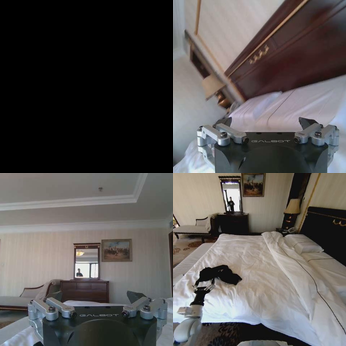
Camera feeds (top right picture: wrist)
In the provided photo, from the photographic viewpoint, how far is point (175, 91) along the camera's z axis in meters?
3.290

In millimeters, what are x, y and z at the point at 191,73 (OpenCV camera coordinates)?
(-1705, -330, 3524)

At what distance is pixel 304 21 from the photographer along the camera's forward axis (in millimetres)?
800

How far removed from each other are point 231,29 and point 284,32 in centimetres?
72.1

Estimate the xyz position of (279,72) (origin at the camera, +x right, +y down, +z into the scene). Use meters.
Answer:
(0.168, -0.120, 1.220)

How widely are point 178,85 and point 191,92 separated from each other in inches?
12.60

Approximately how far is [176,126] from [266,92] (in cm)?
266.6

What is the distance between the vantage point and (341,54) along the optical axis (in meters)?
0.759

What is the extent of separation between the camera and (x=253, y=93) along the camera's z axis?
183.9 cm

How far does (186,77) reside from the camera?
11.326ft

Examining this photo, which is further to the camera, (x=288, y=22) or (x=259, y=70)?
(x=259, y=70)

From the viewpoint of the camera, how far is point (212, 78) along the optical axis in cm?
239.8

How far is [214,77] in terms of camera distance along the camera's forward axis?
245.6 centimetres

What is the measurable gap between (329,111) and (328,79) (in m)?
0.418

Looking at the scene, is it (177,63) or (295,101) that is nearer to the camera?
(295,101)

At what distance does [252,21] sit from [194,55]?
2427 mm

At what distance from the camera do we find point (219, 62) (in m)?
2.193

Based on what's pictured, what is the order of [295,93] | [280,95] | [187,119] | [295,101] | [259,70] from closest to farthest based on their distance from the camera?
1. [295,101]
2. [295,93]
3. [280,95]
4. [259,70]
5. [187,119]

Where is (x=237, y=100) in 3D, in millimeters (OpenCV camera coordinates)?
(-414, 261, 2594)

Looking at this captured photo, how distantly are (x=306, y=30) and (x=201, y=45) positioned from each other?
2014 mm

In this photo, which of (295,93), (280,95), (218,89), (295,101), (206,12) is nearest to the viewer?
(295,101)

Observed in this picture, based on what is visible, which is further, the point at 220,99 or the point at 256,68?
the point at 220,99

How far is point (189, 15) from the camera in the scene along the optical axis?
6.670 ft
